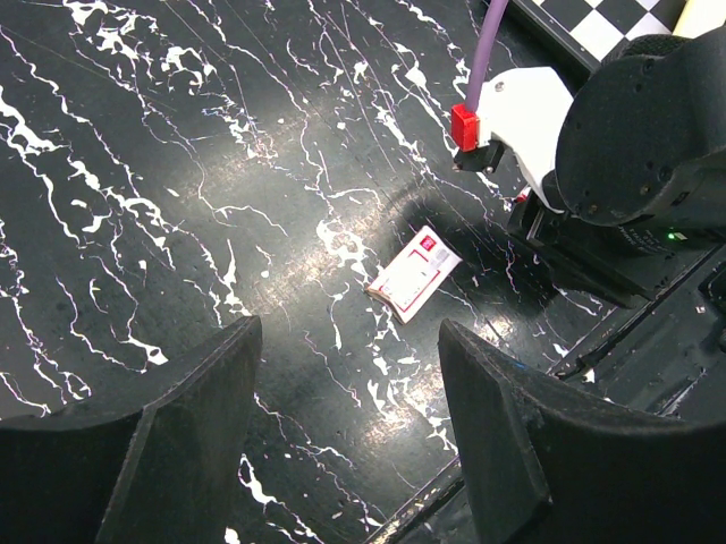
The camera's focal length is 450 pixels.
Depth of pixel (370, 460) from the viewer?
A. 18 inches
B. 13 inches

B

Could you figure out which of pixel (22, 308) and pixel (488, 493) is farther away?
A. pixel (488, 493)
B. pixel (22, 308)

B

Let me know the depth of pixel (241, 98).
A. 14 inches
B. 29 inches

A

Need depth of pixel (106, 23) from the camera.
A. 14 inches
B. 7 inches

A

Measure how much further back pixel (72, 328) is relative to pixel (652, 439).
A. 11 inches
B. 20 inches

A

Estimate the real-world distance between pixel (370, 460) and pixel (106, 23).
A. 16 inches
B. 10 inches

A

need distance pixel (488, 493) to pixel (72, 328)
A. 13 inches
B. 6 inches

A

